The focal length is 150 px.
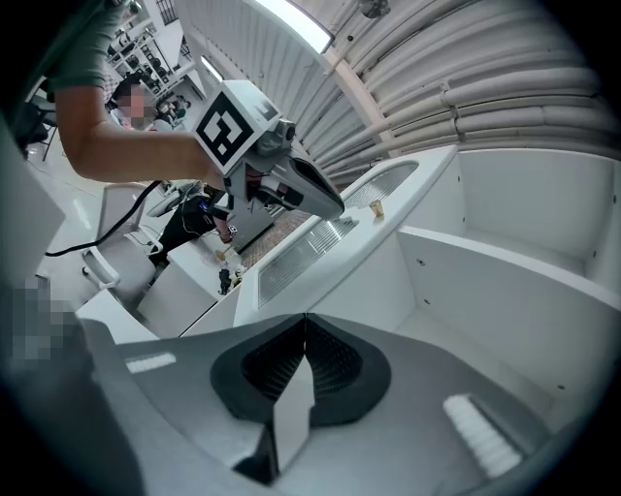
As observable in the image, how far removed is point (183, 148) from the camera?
123 millimetres

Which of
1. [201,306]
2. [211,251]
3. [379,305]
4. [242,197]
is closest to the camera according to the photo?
[242,197]

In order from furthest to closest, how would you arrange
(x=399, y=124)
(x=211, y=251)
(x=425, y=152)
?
1. (x=211, y=251)
2. (x=399, y=124)
3. (x=425, y=152)

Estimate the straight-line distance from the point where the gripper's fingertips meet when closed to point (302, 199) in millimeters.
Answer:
120

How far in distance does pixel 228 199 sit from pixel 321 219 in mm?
273

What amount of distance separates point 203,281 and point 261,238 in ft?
4.724

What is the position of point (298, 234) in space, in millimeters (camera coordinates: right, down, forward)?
(-28, -24, 425)

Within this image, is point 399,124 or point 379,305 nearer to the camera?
point 379,305

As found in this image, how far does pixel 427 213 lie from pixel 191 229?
1590 mm

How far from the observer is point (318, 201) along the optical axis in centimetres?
17.0

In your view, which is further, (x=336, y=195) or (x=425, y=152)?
(x=425, y=152)

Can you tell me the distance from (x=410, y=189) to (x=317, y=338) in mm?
276

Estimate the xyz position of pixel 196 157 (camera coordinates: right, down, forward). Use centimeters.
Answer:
(-13.1, -10.1, 13.4)

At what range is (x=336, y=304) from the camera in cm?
20.3

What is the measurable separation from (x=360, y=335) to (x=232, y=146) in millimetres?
178

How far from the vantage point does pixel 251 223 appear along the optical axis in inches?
97.60

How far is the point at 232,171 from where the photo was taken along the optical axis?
0.132 metres

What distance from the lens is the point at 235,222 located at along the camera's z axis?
93.21 inches

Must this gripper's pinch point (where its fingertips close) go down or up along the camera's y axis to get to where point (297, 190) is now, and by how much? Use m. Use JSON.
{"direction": "up", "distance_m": 0.111}

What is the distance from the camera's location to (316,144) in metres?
2.409

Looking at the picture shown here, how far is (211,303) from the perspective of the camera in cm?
103.2

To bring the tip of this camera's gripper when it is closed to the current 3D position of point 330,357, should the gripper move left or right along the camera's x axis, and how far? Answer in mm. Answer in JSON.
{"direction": "right", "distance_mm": 22}

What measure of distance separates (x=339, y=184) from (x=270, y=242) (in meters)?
1.322

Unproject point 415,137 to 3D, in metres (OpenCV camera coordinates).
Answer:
(0.725, -0.715, 0.726)

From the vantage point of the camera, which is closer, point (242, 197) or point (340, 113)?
point (242, 197)

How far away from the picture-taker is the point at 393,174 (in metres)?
0.361

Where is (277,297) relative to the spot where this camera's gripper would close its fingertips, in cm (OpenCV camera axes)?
(-4.3, 3.6, 12.2)
